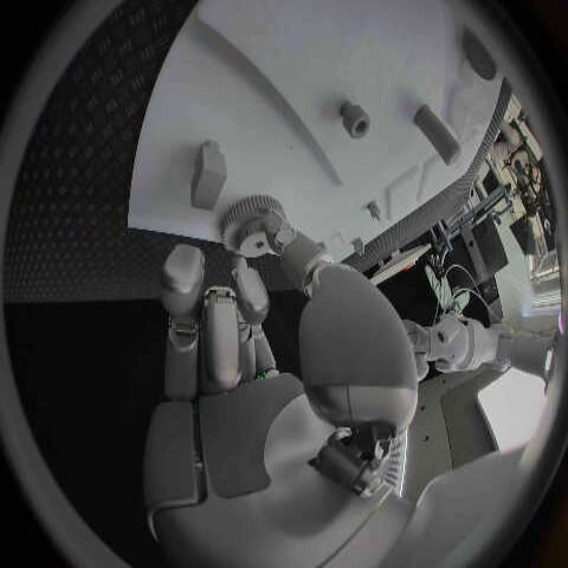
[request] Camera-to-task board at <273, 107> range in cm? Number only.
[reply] 6.4
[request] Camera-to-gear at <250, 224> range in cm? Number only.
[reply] 12.2
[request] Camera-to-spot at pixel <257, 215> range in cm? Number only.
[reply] 12.1
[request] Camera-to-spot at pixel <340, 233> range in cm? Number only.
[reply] 22.2
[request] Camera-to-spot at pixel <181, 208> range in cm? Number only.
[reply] 9.8
